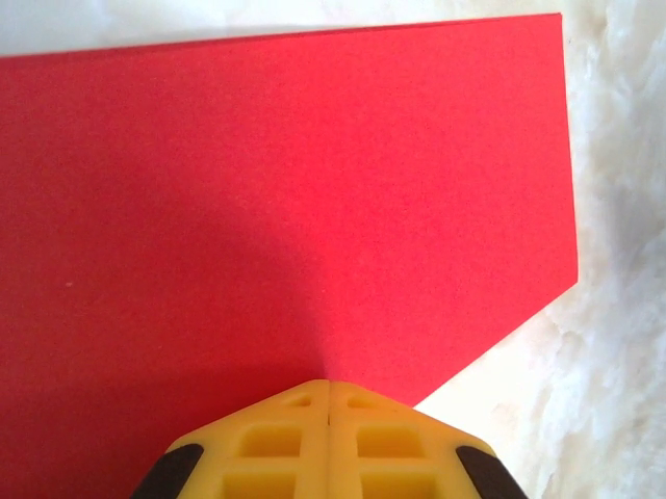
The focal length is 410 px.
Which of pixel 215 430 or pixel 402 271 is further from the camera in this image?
pixel 402 271

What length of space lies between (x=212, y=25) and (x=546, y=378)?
16.5cm

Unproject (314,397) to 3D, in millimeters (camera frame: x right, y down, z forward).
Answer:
(-2, 29, 81)

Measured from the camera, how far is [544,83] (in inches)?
5.10

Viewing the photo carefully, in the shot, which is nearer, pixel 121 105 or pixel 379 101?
pixel 121 105

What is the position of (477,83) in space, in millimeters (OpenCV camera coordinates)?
(41, -46, 111)

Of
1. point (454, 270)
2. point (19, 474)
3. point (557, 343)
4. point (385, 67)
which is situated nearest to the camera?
point (19, 474)

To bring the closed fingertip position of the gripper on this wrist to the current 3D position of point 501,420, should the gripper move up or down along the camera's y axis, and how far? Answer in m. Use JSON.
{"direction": "down", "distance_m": 0.025}

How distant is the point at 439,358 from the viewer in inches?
4.62

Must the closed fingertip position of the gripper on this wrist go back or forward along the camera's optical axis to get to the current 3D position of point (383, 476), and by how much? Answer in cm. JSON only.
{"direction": "back", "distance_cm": 3.5}

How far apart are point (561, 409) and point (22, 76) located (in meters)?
0.20

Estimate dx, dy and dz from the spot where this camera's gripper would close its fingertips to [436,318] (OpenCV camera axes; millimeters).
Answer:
(30, -16, 20)

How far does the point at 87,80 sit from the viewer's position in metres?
0.06

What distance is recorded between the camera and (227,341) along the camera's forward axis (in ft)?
0.26

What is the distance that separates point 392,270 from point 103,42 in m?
0.07

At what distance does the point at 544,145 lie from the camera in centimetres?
13.4

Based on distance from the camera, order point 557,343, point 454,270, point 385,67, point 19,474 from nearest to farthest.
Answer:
point 19,474 < point 385,67 < point 454,270 < point 557,343

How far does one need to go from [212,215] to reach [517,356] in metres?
0.12

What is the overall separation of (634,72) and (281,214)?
0.567 ft

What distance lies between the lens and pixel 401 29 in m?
0.09

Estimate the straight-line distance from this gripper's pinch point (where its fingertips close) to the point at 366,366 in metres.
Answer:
0.01

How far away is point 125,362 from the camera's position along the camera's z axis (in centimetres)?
7.0

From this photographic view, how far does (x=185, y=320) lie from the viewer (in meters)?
0.07

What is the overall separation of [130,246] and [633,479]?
0.31 metres

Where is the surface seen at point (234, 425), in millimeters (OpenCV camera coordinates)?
(-16, 30, 70)

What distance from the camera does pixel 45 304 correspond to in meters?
0.06
